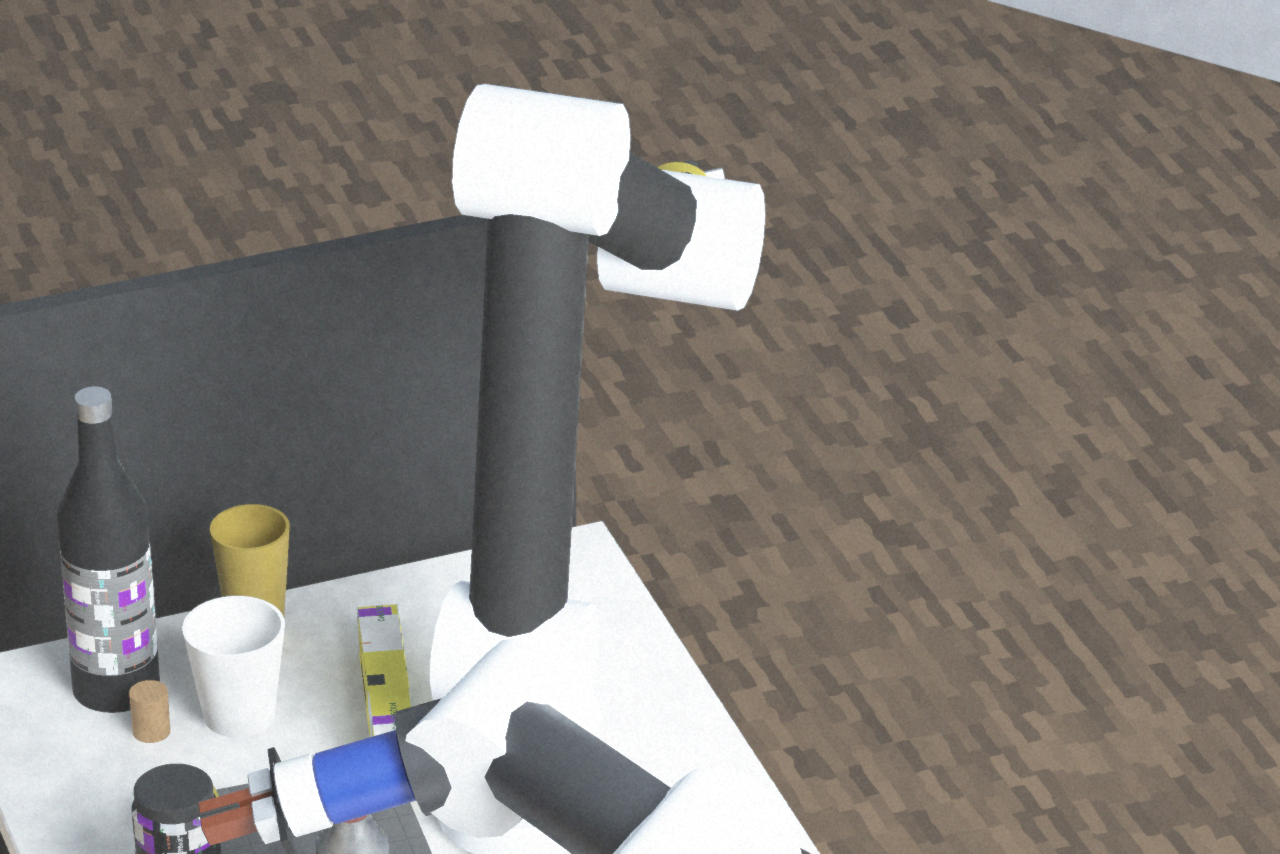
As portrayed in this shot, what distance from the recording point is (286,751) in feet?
12.68

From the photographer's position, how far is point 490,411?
3596 millimetres

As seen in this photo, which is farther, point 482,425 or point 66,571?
point 66,571

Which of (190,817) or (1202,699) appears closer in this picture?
(190,817)

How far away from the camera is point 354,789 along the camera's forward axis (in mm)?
3319

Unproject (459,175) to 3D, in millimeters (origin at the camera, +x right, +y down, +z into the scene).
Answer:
(-139, -194, 3512)

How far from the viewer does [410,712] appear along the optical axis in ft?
10.92

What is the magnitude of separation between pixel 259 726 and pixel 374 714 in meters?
0.12

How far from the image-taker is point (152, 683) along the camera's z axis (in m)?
3.88

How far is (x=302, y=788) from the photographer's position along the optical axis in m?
3.32

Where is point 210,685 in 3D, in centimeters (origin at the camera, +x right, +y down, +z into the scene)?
(-36.4, 21.9, 384.8)

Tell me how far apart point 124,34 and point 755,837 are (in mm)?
3449

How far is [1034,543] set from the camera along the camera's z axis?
17.476 feet

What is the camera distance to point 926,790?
4940 mm

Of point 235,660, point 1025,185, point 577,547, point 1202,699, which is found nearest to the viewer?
point 235,660

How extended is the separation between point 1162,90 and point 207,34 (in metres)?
1.33

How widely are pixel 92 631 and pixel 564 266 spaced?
599 millimetres

